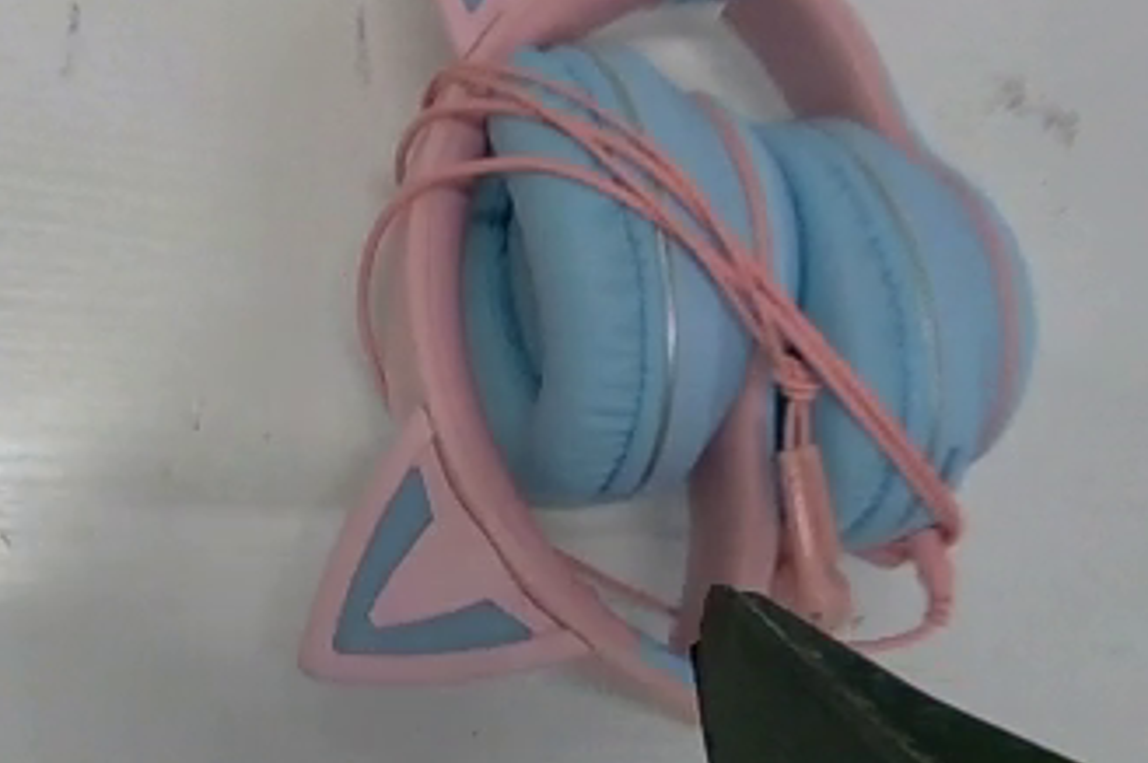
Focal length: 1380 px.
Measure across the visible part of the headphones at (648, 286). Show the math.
True span ≈ 13.9 cm
Endpoints: (366, 249), (1035, 338)
Span in the image = √((1035 - 366)² + (338 - 249)²) = 675 px
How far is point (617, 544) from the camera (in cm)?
31.7
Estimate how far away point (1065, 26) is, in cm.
35.3
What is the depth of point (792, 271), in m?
0.252
